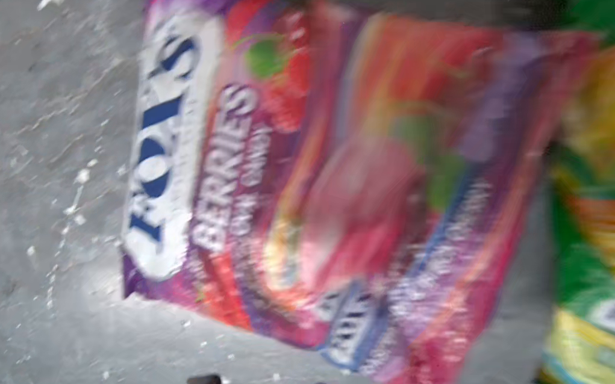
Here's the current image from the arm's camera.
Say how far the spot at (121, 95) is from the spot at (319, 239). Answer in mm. Around 104 millimeters
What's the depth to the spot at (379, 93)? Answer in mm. Around 125 millimeters
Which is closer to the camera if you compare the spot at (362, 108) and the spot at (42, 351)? The spot at (362, 108)
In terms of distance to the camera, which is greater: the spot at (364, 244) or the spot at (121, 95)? The spot at (121, 95)
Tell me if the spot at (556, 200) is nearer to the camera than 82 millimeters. No
